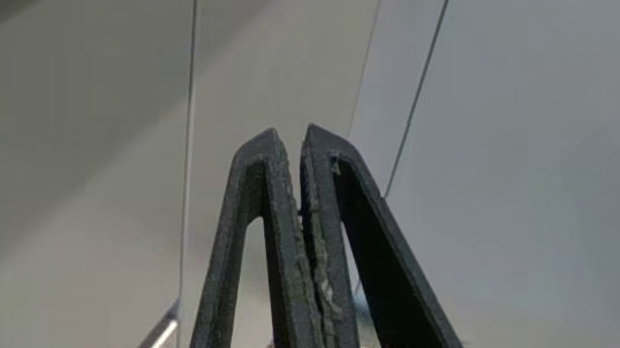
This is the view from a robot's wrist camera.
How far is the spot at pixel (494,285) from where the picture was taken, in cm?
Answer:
95.5 cm.
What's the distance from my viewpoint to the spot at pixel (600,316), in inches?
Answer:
35.7 in.
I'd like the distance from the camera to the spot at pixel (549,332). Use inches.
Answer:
37.9 in.
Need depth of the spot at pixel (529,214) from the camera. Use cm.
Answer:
86.8 cm.
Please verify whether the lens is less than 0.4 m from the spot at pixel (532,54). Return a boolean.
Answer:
False
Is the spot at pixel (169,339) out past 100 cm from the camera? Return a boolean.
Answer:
False
